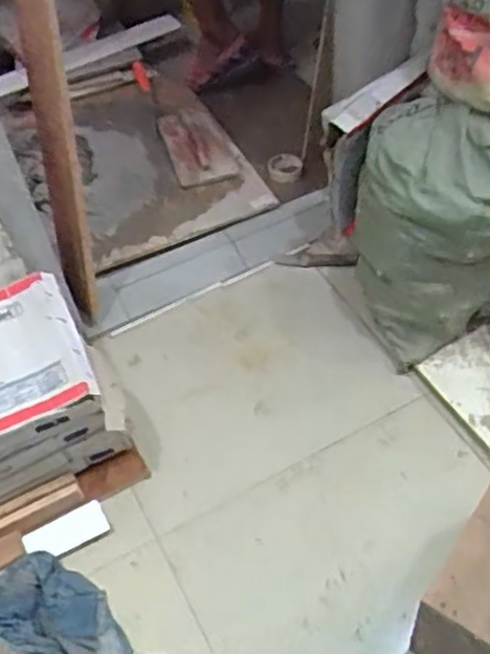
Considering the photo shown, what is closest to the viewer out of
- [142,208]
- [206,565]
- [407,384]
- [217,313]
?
[206,565]

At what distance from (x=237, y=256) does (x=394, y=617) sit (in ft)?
2.927

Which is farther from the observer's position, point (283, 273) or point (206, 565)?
point (283, 273)

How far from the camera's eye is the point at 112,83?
2.198m

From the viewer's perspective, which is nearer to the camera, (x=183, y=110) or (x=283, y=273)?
(x=283, y=273)

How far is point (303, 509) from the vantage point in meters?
1.318

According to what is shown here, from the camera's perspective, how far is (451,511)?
1277 millimetres

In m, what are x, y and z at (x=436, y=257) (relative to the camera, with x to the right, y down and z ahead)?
(0.366, -0.133, 1.371)

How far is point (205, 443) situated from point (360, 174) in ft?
2.009

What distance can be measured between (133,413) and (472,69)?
35.69 inches

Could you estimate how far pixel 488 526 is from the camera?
41.80 inches

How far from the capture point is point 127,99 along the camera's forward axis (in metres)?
2.199

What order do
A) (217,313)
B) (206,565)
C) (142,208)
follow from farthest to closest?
(142,208)
(217,313)
(206,565)

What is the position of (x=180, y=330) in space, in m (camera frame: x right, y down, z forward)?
(-0.141, 0.009, 1.572)

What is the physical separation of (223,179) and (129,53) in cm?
67.3

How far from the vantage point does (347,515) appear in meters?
1.305

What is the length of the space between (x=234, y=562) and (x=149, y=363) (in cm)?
49.0

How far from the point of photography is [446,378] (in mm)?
1431

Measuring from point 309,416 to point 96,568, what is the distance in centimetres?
49.4

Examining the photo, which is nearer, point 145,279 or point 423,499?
point 423,499

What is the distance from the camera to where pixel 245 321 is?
161.3 centimetres

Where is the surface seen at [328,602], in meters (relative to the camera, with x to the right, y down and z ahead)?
(0.143, 0.472, 1.203)

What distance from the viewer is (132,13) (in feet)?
7.518
